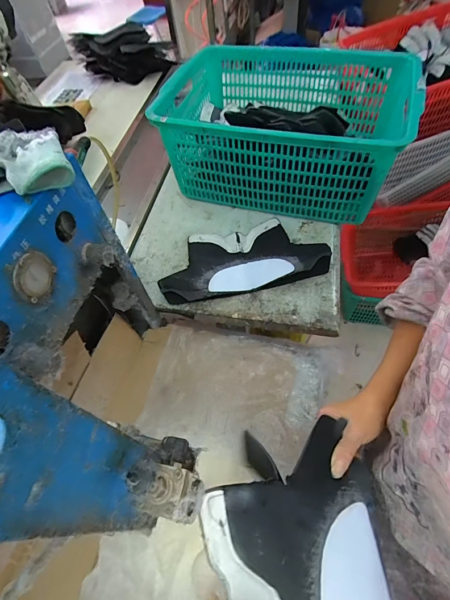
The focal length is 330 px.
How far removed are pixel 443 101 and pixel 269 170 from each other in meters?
0.754

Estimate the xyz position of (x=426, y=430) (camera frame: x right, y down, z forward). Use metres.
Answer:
(0.164, 0.106, 0.265)

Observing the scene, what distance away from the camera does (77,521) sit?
183 millimetres

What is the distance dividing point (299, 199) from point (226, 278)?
26.1cm

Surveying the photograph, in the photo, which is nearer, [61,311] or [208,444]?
[61,311]

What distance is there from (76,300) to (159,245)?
0.392m

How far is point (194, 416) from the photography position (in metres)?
0.658

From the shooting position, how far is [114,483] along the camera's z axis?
8.63 inches

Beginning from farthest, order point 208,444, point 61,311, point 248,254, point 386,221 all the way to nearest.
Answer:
1. point 386,221
2. point 248,254
3. point 208,444
4. point 61,311

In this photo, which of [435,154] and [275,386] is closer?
[275,386]

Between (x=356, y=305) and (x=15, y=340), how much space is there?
48.01 inches

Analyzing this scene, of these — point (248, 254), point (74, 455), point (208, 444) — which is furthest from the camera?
point (248, 254)

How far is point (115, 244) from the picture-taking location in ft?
1.763

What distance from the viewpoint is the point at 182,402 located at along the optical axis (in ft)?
2.150

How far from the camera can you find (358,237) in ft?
4.694

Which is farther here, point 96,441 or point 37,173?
point 37,173

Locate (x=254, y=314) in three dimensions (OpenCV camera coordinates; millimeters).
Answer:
(63, 31, 697)

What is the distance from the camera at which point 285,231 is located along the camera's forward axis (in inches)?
31.79

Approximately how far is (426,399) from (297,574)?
232 millimetres

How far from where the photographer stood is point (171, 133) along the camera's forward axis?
2.400 feet

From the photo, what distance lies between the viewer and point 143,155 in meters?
1.059

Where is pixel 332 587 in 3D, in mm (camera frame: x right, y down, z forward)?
(109, 293, 331)

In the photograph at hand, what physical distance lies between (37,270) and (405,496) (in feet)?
1.528
